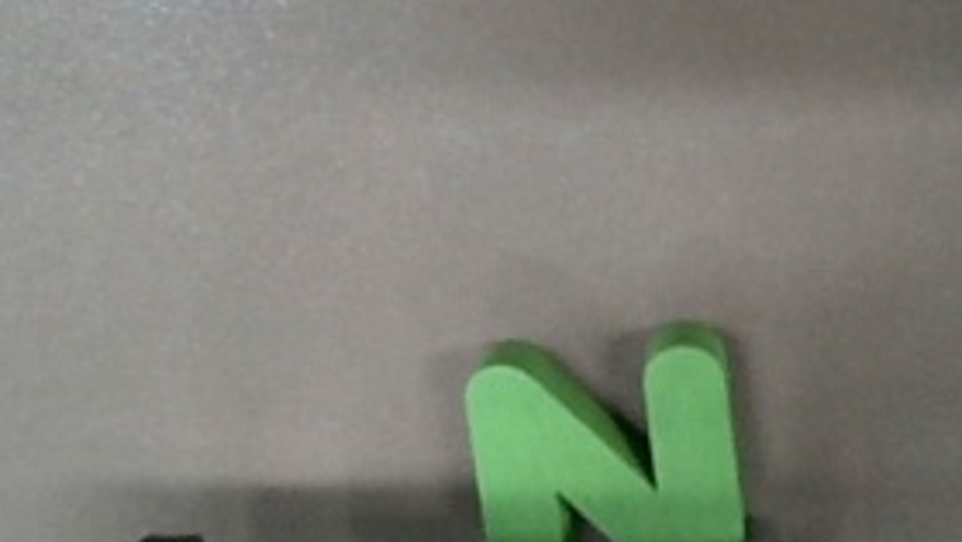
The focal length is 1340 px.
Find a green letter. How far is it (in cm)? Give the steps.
Location: (553, 460)
Opposite edges: (482, 490), (735, 463)
Apparent span = sqrt((735 - 482)^2 + (490 - 463)^2) = 254 px
True span: about 2.9 cm
Distance = focal length * true span / apparent span = 1340 * 2.9 / 254 = 15.3 cm
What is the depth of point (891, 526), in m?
0.156
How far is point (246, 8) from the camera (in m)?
0.154
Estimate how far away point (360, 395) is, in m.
0.160
